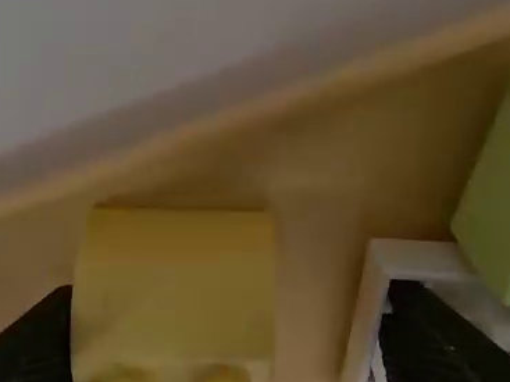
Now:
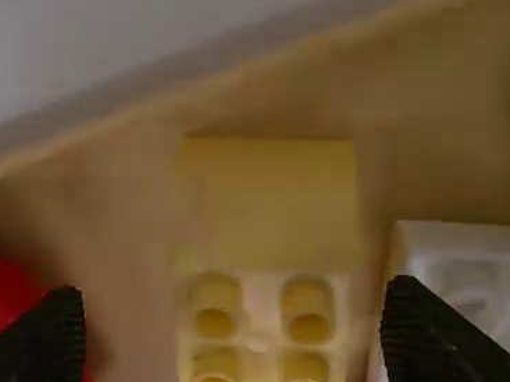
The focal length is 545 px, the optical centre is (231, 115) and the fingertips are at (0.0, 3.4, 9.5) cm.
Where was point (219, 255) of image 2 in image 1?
[126, 346]
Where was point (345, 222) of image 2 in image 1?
[262, 304]
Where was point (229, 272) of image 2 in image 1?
[137, 364]
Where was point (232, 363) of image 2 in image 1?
out of view
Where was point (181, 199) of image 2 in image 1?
[86, 281]
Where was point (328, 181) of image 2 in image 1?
[244, 258]
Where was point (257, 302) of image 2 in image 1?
out of view
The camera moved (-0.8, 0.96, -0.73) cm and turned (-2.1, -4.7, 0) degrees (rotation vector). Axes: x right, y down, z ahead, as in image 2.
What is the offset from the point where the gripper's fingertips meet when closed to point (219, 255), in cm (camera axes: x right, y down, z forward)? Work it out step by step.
Match in image 1: (126, 346)
Lens distortion: small
Corrected for the turn = (126, 346) rotated by (2.1, 4.7, 0) degrees = (173, 320)
Disparity in y = 320 − 255 = 65 px
Pixels from centre = 320 − 115 = 205 px
Depth = (focal length × move down − pixels from centre × move ahead) / disparity = (545 × 0.96 − 205 × (-0.73)) / 65 = (523.2 − (-149.65)) / 65 = 672.85 / 65 = 10.4 cm
Right of the camera = (x − centre x) × depth / focal length = (219 − 231) × 10.4 / 545 = -0.2 cm
Down from the camera = (y − centre y) × depth / focal length = (255 − 115) × 10.4 / 545 = 2.7 cm
From the fingertips = (right, down, depth) − fingertips = (-0.2, 2.7, 10.4) − (0.0, 3.4, 9.5) = (-0.2, -0.7, 0.9) cm
If I closed now, would that point be between the fingertips? maybe
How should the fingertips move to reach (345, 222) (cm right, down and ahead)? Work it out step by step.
Match in image 1: (262, 304)
Lens distortion: small
Corrected for the turn = (262, 304) rotated by (2.1, 4.7, 0) degrees = (307, 283)
Disparity in y = 283 − 222 = 61 px
Pixels from centre = 283 − 115 = 168 px
Depth = (focal length × move down − pixels from centre × move ahead) / disparity = (545 × 0.96 − 168 × (-0.73)) / 61 = (523.2 − (-122.64)) / 61 = 645.84 / 61 = 10.6 cm
Right of the camera = (x − centre x) × depth / focal length = (345 − 231) × 10.6 / 545 = 2.2 cm
Down from the camera = (y − centre y) × depth / focal length = (222 − 115) × 10.6 / 545 = 2.1 cm
From the fingertips = (right, down, depth) − fingertips = (2.2, 2.1, 10.6) − (0.0, 3.4, 9.5) = (2.2, -1.3, 1.1) cm
If I closed now, would that point be between the fingertips? no
